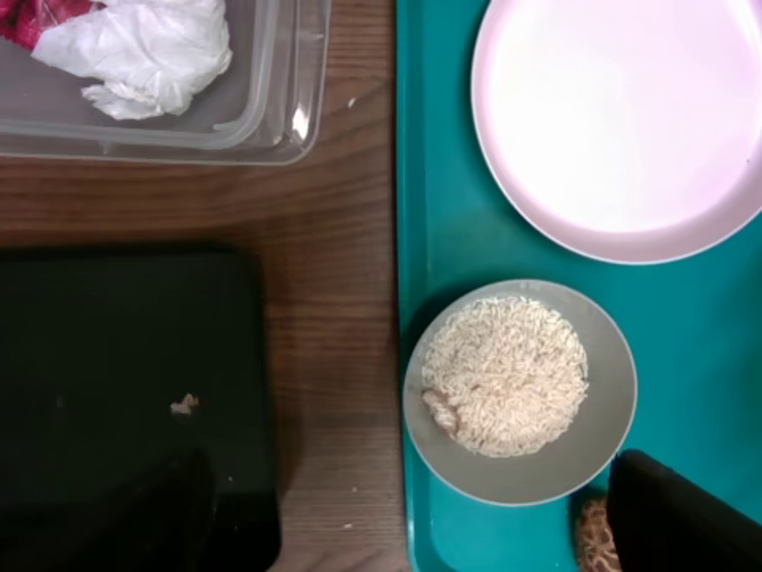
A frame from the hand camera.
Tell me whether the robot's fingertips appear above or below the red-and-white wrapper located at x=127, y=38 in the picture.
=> Below.
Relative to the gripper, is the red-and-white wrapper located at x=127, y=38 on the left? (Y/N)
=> Y.
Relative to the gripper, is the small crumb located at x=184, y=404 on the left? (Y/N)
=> Y.
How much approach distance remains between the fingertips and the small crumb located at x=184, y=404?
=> 16.7cm.
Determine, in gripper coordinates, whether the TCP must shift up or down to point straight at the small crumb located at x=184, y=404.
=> Down.
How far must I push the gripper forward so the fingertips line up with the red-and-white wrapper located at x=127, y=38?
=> 18.7cm.
